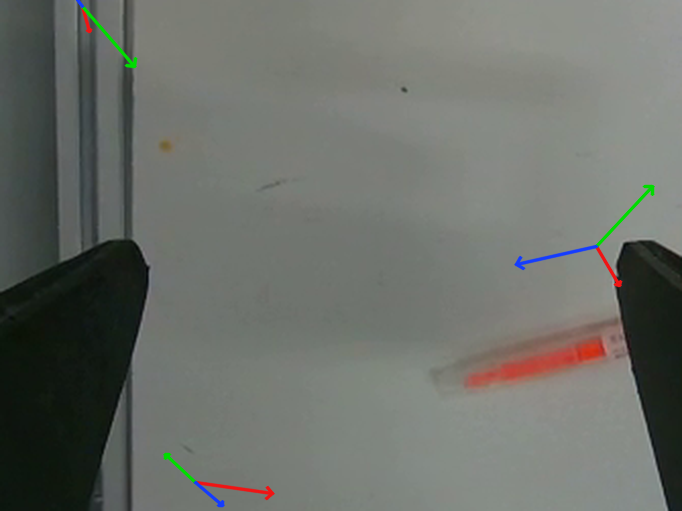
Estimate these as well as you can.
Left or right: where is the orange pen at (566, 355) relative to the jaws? right
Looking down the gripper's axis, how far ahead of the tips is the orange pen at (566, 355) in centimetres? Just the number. 2.8
